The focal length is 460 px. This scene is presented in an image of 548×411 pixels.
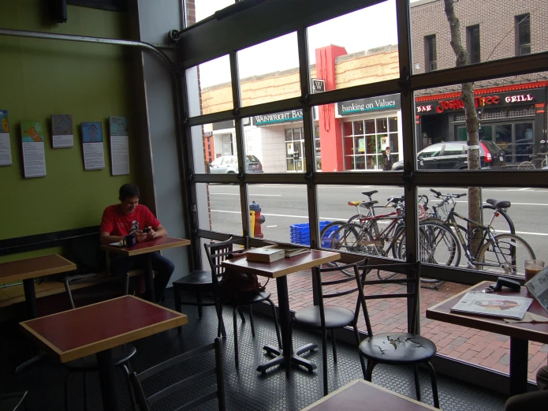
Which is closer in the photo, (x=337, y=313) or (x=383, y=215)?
(x=337, y=313)

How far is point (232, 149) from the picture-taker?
15.0 feet

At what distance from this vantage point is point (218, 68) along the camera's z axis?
4.65 metres

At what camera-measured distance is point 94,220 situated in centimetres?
483

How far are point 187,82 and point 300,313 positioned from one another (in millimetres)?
3078

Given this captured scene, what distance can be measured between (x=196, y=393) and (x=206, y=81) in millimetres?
3132

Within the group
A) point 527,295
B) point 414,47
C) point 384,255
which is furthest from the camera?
point 384,255

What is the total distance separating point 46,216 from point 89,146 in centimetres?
80

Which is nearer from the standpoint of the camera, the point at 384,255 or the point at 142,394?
the point at 142,394

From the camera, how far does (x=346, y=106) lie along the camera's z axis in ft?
11.3

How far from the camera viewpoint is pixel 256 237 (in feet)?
14.4

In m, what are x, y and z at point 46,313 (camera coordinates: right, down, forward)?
(-2.10, 0.99, 4.34)

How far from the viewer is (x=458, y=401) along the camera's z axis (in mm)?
2686

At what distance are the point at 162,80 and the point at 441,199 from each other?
10.8ft

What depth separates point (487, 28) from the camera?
2.60 m

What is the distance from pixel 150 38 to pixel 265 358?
3466mm

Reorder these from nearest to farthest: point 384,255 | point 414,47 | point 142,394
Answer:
point 142,394 → point 414,47 → point 384,255

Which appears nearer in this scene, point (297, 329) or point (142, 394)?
point (142, 394)

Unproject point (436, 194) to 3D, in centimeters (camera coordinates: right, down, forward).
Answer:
(109, -7, 308)

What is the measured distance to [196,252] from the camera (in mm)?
5307

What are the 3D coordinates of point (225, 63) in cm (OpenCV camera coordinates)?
(-47, -138, 454)

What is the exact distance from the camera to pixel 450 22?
108 inches

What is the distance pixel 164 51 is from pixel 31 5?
1262 mm
